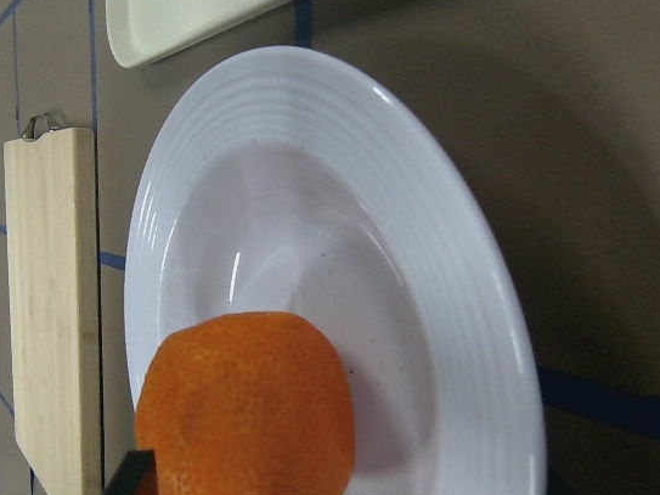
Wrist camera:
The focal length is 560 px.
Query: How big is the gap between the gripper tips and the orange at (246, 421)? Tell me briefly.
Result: The orange at (246, 421) lies roughly 1.0 in from the fingertips.
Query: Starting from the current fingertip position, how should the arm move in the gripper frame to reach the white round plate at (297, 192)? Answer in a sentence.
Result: Relative to the jaws and in their own frame, the white round plate at (297, 192) is 0.3 in to the left, 3.1 in up and 1.6 in forward.
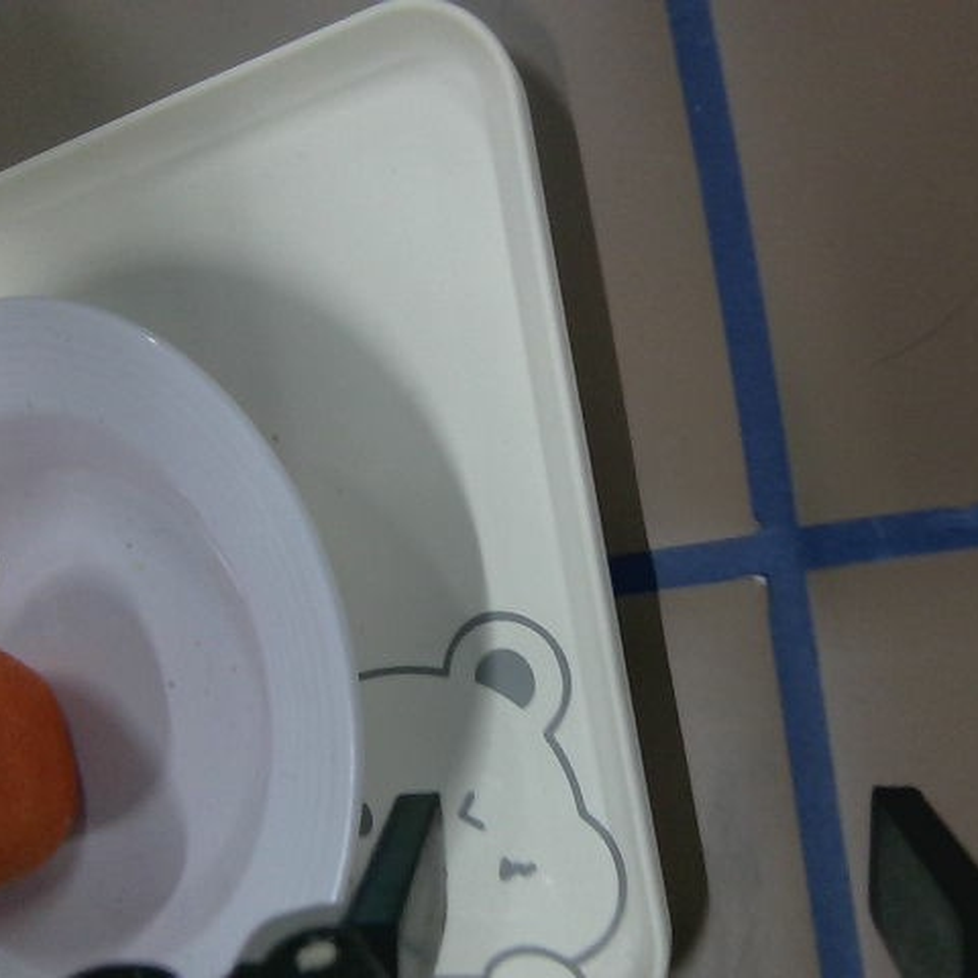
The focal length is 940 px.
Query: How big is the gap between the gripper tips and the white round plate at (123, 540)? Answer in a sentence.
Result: The white round plate at (123, 540) lies roughly 7.1 in from the fingertips.
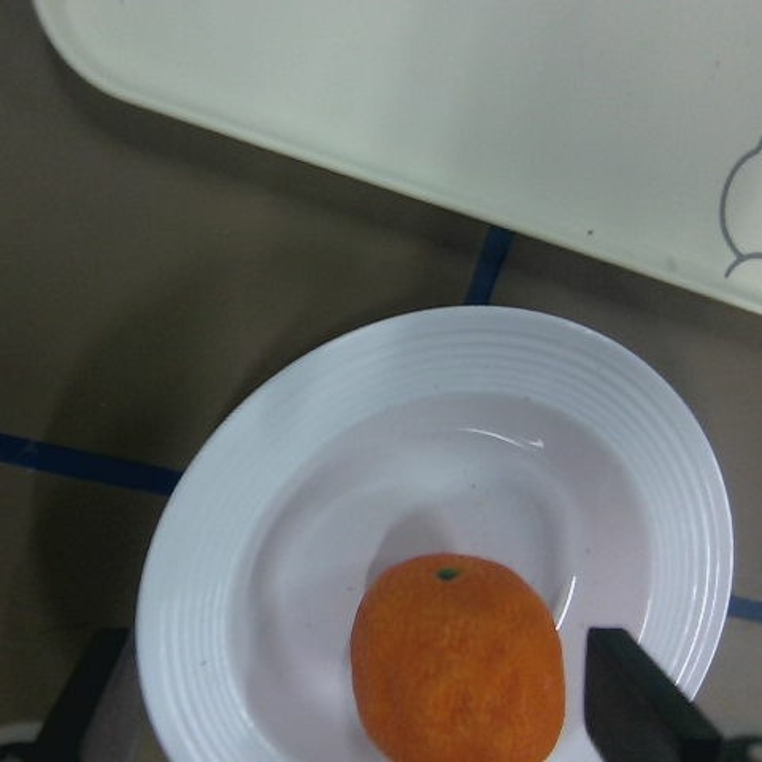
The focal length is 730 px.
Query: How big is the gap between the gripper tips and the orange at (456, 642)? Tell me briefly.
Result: The orange at (456, 642) lies roughly 4.0 in from the fingertips.
